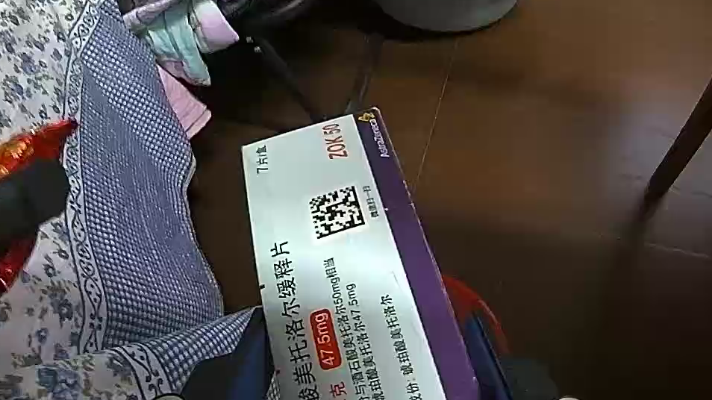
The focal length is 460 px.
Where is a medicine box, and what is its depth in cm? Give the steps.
Location: (362, 316)
Edge pixels: (267, 331), (446, 291)
Size in the image = √((446 − 267)² + (331 − 291)²) = 183 px
Real size ≈ 4.3 cm
Distance = focal length × real size / size in the image = 460 × 4.3 / 183 = 10.8 cm
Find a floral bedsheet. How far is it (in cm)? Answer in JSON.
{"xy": [19, 98], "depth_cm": 28.0}
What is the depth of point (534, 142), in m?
0.692
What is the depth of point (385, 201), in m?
0.119
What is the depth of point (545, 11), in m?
0.815
